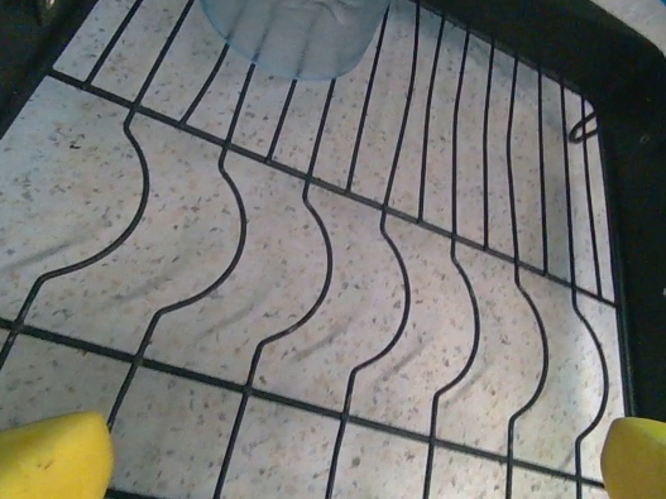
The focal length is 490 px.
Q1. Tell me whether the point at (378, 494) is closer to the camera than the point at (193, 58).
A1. Yes.

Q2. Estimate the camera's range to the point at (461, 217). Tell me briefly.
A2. Around 26.3 centimetres.

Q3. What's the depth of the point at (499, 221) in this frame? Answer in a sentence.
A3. It's 27.3 centimetres away.

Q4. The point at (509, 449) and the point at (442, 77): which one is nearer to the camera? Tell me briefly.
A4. The point at (509, 449).

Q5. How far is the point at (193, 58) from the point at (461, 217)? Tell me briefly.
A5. approx 15.6 centimetres

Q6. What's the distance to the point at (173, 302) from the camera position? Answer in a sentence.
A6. The point at (173, 302) sits about 18.8 centimetres away.

